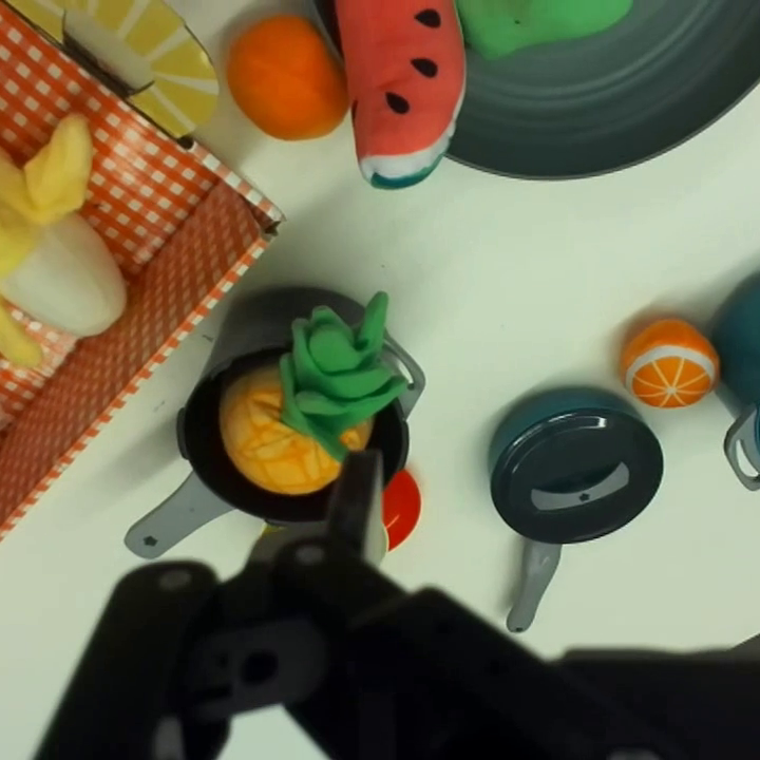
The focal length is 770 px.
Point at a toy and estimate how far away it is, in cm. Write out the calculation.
Location: (287, 80)
Endpoints: (241, 108), (332, 55)
Apparent size = sqrt((332 - 241)^2 + (108 - 55)^2) = 105 px
True size ≈ 4.8 cm
Distance = focal length * true size / apparent size = 770 * 4.8 / 105 = 35.2 cm
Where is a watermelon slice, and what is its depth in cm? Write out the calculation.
Location: (400, 33)
Endpoints: (350, 96), (465, 80)
Apparent size = sqrt((465 - 350)^2 + (96 - 80)^2) = 116 px
True size ≈ 4.9 cm
Distance = focal length * true size / apparent size = 770 * 4.9 / 116 = 32.5 cm
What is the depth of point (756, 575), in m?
0.628
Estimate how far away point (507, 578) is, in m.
0.592
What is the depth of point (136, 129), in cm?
37.9
